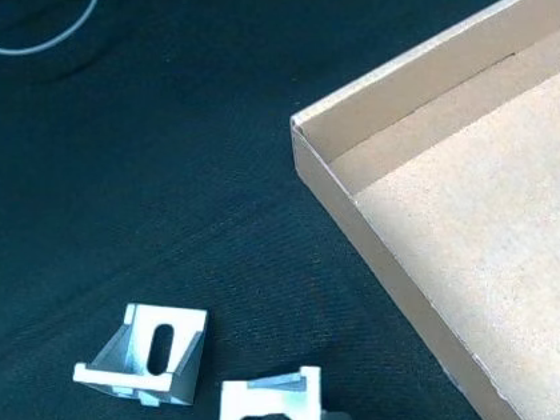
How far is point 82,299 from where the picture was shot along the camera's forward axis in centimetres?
23.2

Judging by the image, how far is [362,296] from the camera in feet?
0.74

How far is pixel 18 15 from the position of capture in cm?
31.6

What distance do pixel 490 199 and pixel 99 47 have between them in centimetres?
22.4

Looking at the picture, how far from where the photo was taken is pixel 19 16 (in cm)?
31.5

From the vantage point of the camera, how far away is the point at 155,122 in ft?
0.90

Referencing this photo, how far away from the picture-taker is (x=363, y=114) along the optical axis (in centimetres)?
24.1

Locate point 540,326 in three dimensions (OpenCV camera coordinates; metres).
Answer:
(0.106, 0.047, 0.212)

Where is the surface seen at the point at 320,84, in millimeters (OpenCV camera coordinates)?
(21, -65, 278)

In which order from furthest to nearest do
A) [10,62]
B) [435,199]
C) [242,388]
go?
[10,62]
[435,199]
[242,388]

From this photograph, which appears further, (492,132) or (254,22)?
(254,22)

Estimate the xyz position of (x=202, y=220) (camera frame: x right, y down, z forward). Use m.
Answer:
(-0.037, 0.005, 0.246)

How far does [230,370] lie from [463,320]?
9.8 centimetres

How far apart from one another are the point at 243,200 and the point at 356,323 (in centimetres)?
7.8

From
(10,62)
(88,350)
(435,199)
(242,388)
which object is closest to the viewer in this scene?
(242,388)

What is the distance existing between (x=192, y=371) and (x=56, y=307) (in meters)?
0.08

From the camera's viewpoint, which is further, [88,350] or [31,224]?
[31,224]

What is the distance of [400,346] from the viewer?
0.700 feet

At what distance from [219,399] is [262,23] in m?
0.20

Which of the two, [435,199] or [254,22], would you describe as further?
[254,22]

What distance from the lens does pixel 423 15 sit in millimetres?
296

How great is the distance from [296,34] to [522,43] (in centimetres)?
11.6

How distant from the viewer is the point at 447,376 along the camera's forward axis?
0.21m
